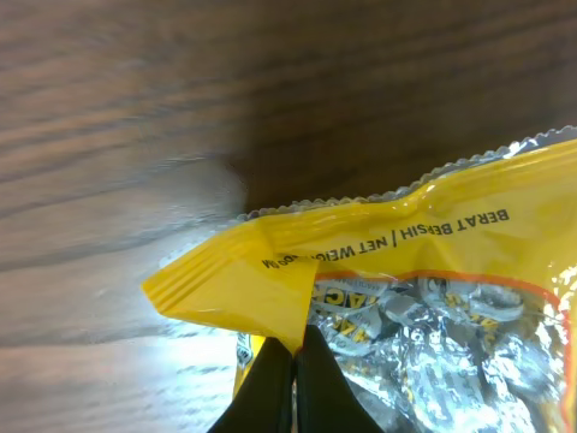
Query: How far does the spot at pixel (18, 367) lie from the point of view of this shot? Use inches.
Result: about 5.2 in
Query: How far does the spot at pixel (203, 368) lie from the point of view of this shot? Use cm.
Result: about 13.0 cm
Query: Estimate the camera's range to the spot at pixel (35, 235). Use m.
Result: about 0.118 m
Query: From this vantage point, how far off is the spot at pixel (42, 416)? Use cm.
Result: about 13.8 cm
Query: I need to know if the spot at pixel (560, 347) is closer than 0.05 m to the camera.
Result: no
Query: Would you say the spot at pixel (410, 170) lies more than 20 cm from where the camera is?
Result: no
